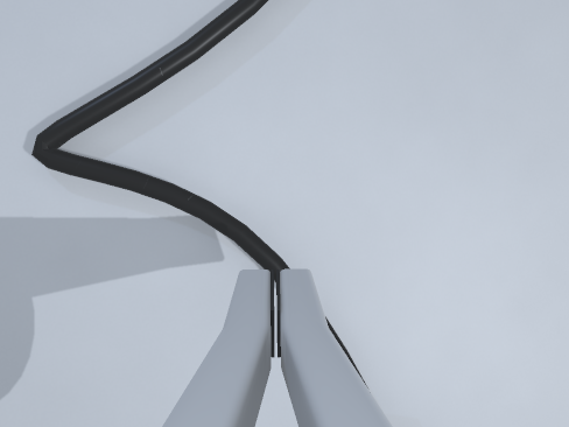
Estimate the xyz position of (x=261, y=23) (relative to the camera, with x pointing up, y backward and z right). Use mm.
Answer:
(67, -138, -8)

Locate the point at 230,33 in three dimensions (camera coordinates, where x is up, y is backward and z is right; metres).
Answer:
(0.061, -0.132, -0.019)

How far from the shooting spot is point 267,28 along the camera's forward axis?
0.138 m

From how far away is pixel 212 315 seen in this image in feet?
0.463

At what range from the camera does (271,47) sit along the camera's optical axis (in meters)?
0.139

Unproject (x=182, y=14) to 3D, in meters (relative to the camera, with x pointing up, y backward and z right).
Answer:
(0.068, -0.132, -0.035)

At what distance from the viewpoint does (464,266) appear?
158mm

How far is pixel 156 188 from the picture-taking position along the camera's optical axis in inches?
5.05

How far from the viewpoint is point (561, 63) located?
0.160 metres

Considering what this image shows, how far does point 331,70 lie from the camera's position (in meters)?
0.143

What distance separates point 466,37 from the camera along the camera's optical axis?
5.99 inches

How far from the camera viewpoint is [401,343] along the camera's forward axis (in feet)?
0.507
